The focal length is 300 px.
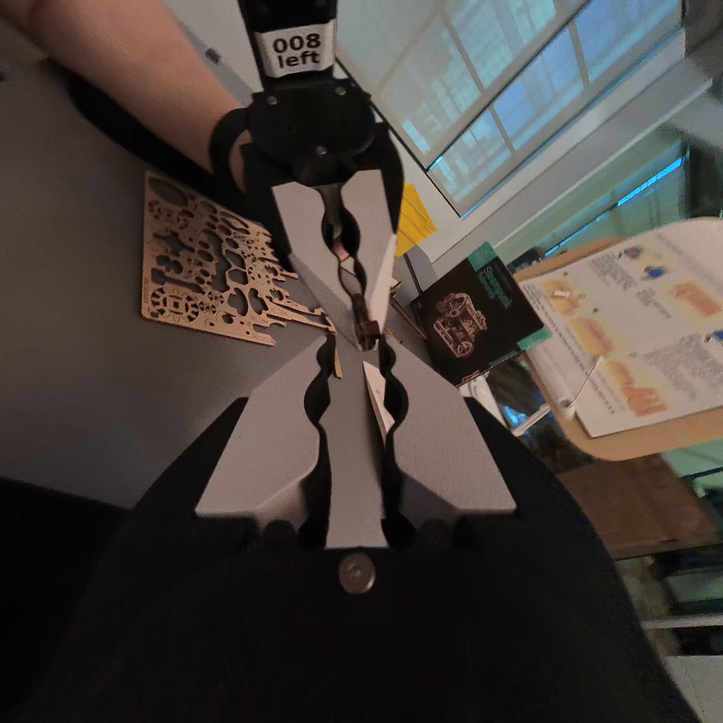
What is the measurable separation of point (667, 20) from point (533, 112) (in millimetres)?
994

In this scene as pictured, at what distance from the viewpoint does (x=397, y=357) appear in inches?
4.42

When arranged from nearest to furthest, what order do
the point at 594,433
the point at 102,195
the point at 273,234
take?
the point at 273,234 → the point at 102,195 → the point at 594,433

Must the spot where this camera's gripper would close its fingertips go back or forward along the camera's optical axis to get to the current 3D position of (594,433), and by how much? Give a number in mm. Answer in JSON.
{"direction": "forward", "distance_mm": 237}

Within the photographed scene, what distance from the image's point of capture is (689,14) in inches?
89.61

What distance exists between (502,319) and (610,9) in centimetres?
353.0

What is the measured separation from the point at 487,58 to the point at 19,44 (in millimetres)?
2824

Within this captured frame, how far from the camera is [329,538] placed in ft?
0.698

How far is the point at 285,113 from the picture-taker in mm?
172

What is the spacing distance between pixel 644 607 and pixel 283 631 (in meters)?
5.324

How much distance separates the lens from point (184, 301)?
0.224 m

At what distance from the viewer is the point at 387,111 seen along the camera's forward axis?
2.520 metres

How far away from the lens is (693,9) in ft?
7.415

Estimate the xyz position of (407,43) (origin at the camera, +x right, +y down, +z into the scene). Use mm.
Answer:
(334, -2320, 2215)

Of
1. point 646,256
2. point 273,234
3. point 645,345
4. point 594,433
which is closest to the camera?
point 273,234

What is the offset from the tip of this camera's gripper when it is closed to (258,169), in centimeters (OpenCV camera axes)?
(-5.6, -9.5, 1.7)

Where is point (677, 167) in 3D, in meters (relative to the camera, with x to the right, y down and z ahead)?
(3.370, -2.076, 3.238)

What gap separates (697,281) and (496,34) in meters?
3.001

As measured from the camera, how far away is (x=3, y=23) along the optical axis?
0.242 m

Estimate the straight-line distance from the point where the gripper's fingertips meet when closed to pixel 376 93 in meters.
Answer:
3.108

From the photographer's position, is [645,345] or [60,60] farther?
[645,345]

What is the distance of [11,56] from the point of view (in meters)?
0.235

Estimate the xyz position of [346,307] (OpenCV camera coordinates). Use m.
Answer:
(-0.008, -0.029, 0.160)

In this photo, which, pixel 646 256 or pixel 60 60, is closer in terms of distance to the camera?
pixel 60 60

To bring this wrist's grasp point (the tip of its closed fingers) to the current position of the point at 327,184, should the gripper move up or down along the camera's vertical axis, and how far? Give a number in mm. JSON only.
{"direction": "up", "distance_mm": 97}

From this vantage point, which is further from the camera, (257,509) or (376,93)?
(376,93)
